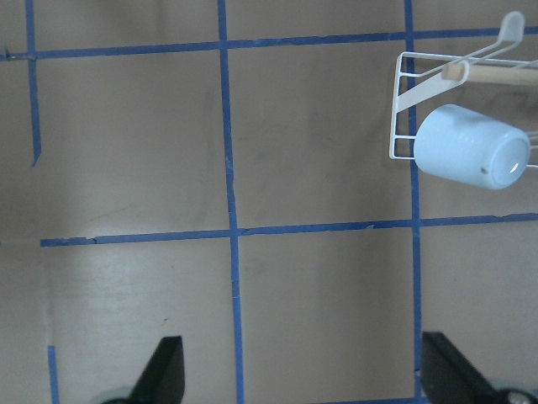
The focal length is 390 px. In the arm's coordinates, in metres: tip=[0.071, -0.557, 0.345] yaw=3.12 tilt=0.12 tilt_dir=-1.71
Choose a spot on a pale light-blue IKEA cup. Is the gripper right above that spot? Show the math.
Pale light-blue IKEA cup: at (464, 146)
Spot straight below the gripper: (277, 248)
Error right in the image ≈ 0.172 m
Error up in the image ≈ 0.107 m
Image right, in the arm's axes = (cos(yaw), sin(yaw)) = (cos(3.12), sin(3.12)) = (-1.000, 0.022)
Image up, in the arm's axes = (-sin(yaw), cos(yaw)) = (-0.022, -1.000)
Move = error right × image right + error up × image up = 0.172 × (-1.000, 0.022) + 0.107 × (-0.022, -1.000) = (-0.174, -0.103) m
Goal = tip + move = (0.071, -0.557) + (-0.174, -0.103) = (-0.103, -0.660) m
Distance to move = √((-0.174)² + (-0.103)²) = 0.202 m
Lined up (within 0.02 m)? 0.202 ≥ 0.02, so no
